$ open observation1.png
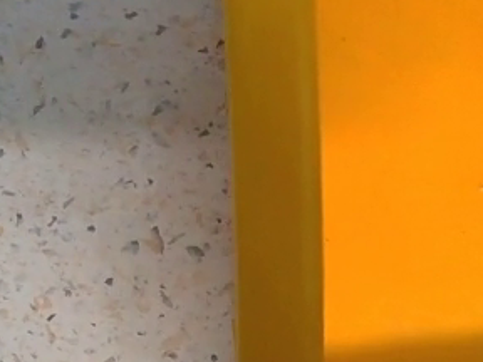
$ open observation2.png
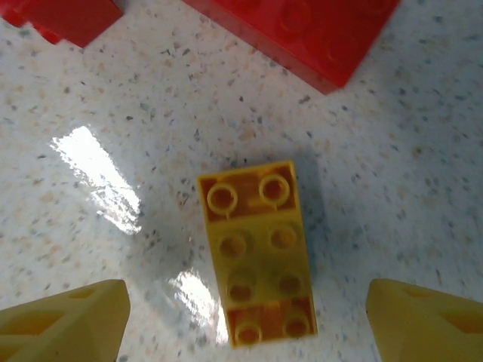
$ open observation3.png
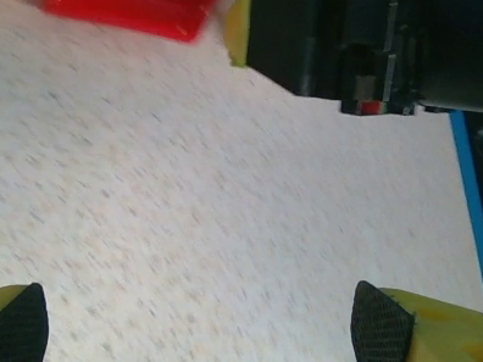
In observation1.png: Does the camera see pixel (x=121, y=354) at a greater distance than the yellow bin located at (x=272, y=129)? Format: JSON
{"value": true}
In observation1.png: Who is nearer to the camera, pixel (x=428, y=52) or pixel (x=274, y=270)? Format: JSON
{"value": "pixel (x=274, y=270)"}
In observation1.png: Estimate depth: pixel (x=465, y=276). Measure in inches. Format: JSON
{"value_in": 5.9}
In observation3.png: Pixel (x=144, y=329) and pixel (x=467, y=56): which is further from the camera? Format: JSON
{"value": "pixel (x=144, y=329)"}
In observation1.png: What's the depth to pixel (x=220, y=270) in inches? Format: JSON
{"value_in": 6.0}
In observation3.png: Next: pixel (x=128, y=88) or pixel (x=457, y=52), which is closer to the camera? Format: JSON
{"value": "pixel (x=457, y=52)"}
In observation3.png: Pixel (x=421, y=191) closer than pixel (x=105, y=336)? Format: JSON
{"value": false}
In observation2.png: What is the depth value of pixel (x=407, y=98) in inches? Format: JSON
{"value_in": 4.2}
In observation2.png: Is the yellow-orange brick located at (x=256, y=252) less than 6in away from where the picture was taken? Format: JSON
{"value": true}
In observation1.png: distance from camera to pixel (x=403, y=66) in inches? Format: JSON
{"value_in": 5.6}
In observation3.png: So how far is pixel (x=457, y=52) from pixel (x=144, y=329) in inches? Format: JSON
{"value_in": 10.0}
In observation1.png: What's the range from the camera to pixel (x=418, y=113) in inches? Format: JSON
{"value_in": 5.7}
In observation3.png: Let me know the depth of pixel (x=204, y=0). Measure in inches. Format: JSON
{"value_in": 13.4}
